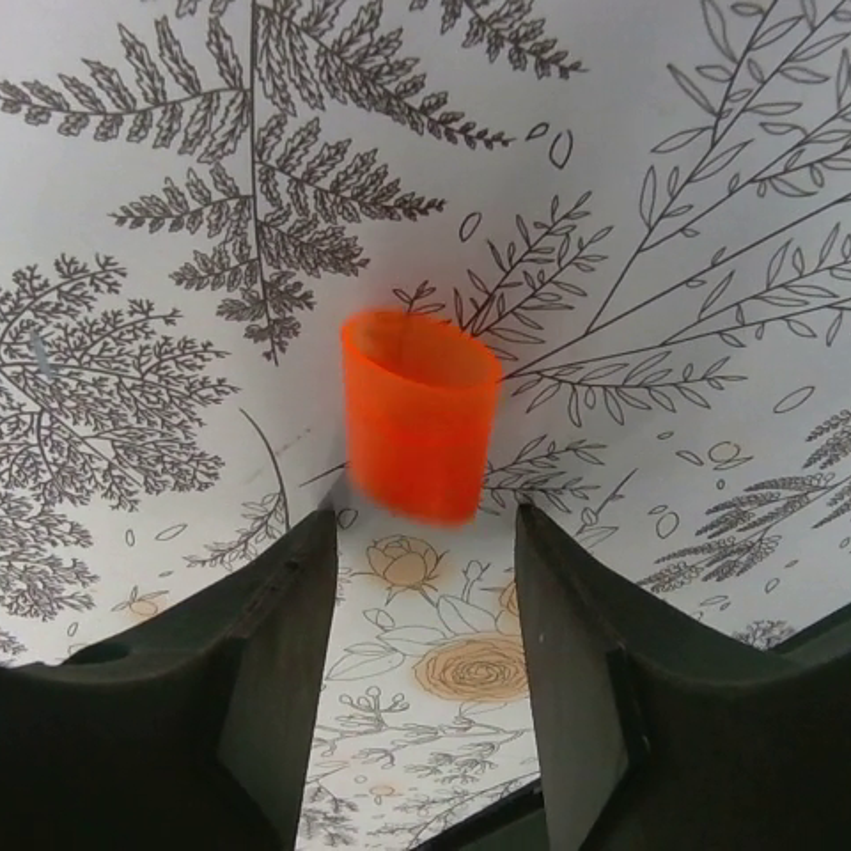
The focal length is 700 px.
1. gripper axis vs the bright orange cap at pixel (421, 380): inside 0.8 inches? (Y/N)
N
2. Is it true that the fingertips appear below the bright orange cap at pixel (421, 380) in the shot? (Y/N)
Y
